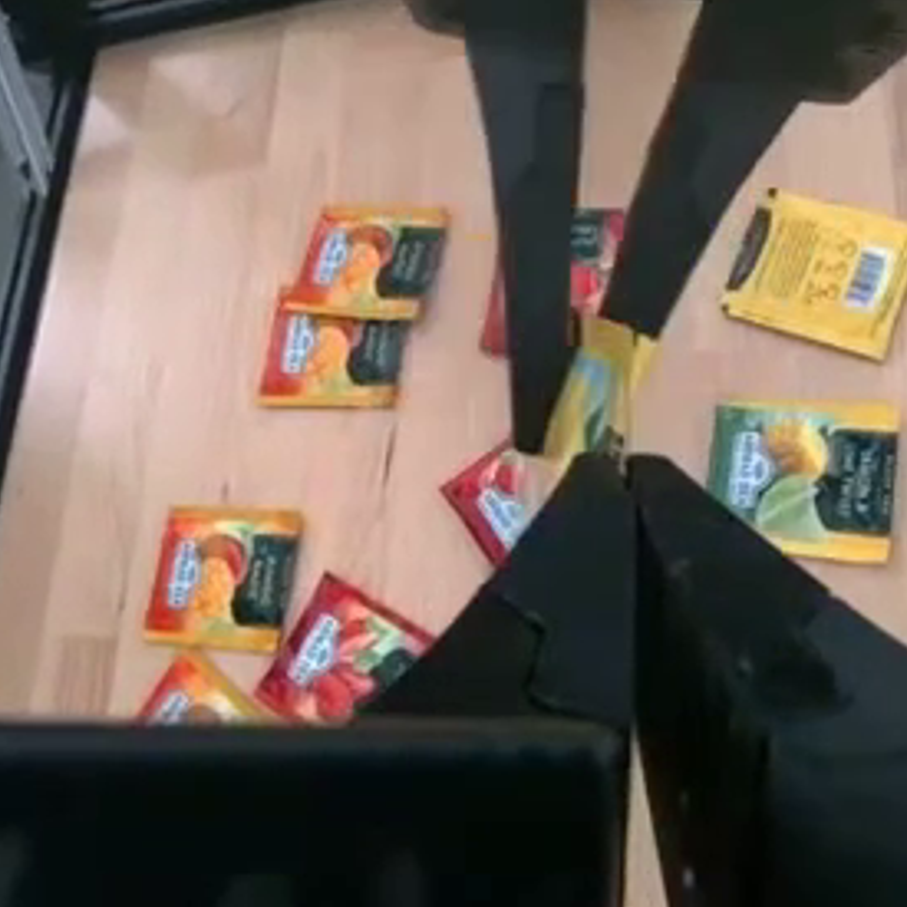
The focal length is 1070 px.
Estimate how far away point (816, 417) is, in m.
0.450
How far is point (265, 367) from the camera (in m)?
0.547
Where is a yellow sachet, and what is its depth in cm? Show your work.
Location: (829, 258)
Edge pixels: (744, 244), (900, 296)
Span in pixels = √((900 - 744)² + (296 - 244)²) = 164 px
Physical span ≈ 7.2 cm
Distance from the camera = focal length × physical span / span in pixels = 1070 × 7.2 / 164 = 47.0 cm
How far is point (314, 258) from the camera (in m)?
0.559
